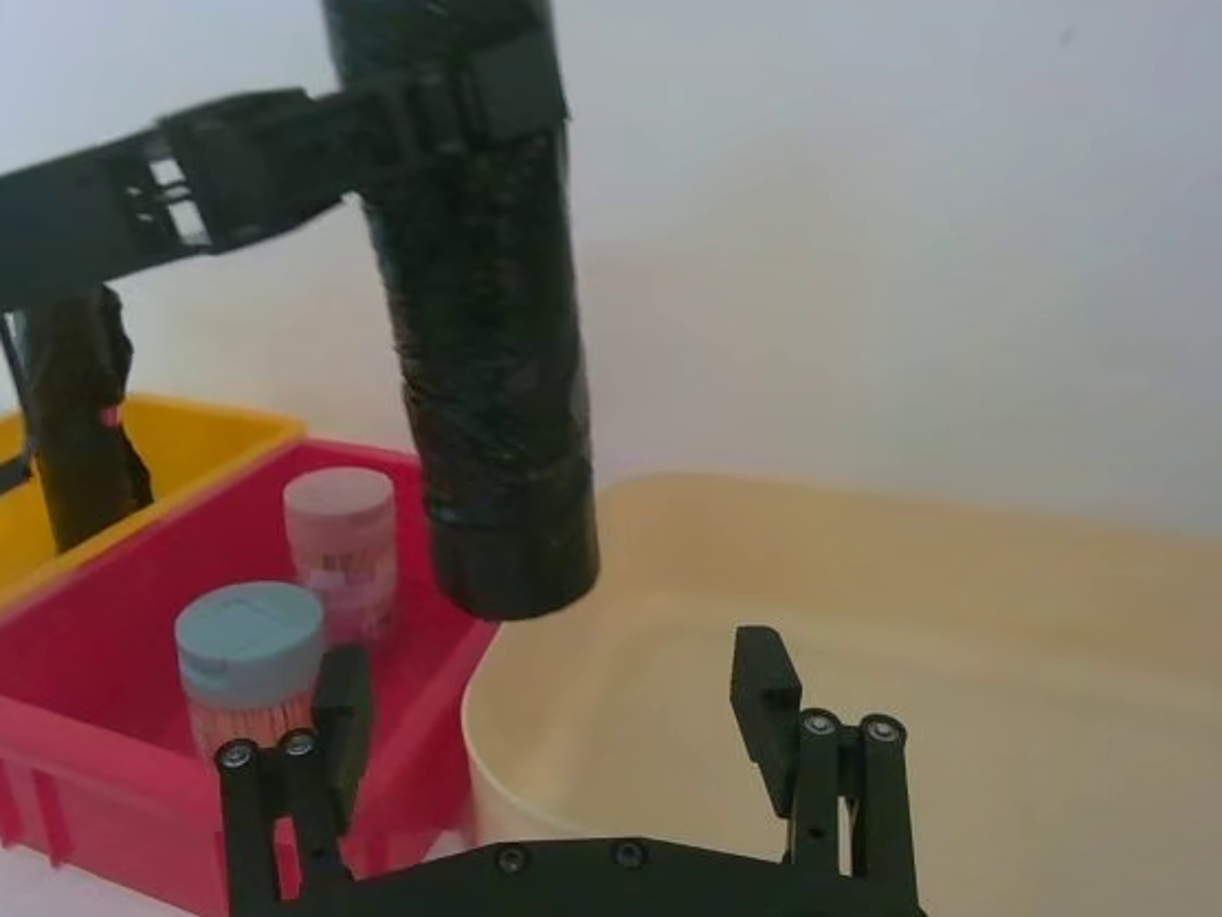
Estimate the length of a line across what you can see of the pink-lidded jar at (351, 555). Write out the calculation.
True size: about 4.5 cm
Edge pixels: (295, 558), (396, 554)
Size in pixels = sqrt((396 - 295)^2 + (558 - 554)^2) = 101 px
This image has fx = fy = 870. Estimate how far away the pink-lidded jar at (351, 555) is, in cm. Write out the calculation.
Depth = focal length * true size / size in pixels = 870 * 4.5 / 101 = 38.8 cm
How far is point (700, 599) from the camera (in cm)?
45.1
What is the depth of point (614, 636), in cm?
43.2
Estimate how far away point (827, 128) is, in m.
0.417
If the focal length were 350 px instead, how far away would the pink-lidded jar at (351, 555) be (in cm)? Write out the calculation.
Depth = focal length * true size / size in pixels = 350 * 4.5 / 101 = 15.6 cm
